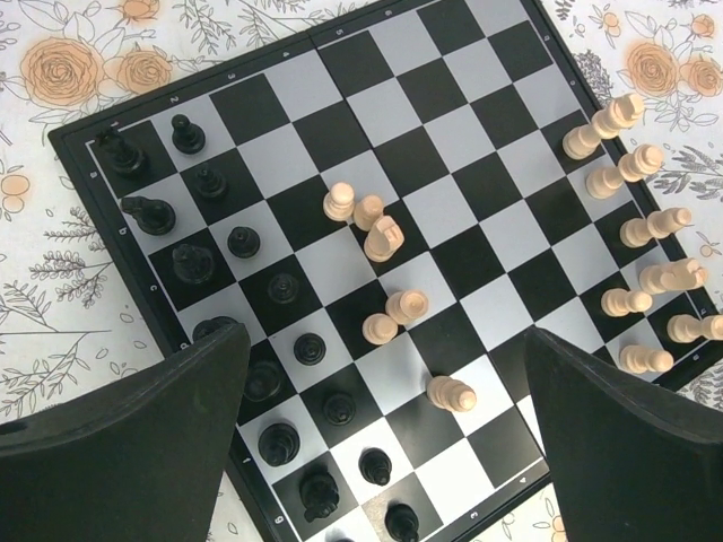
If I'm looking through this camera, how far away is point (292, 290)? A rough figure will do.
approx. 9 inches
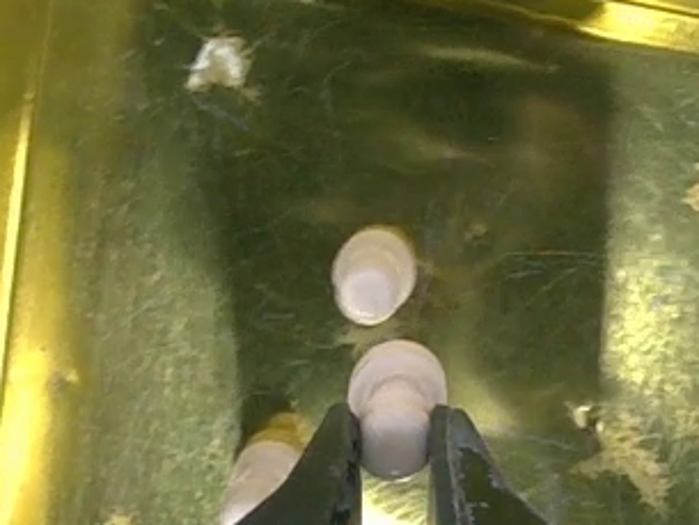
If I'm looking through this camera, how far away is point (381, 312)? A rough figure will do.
approx. 7 inches
